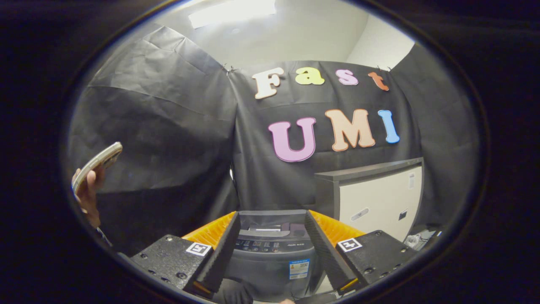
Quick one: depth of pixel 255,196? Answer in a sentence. The distance from the camera to pixel 255,196 is 78.3 centimeters.
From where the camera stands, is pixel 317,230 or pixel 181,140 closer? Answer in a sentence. When pixel 317,230 and pixel 181,140 are compared by distance to the camera, the closer is pixel 317,230.
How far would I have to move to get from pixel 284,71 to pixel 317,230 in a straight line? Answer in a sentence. The actual distance between pixel 284,71 and pixel 317,230 is close to 112.7 centimeters.
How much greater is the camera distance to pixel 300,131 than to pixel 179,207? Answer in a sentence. How much farther pixel 300,131 is than pixel 179,207 from the camera: 35.9 centimeters.
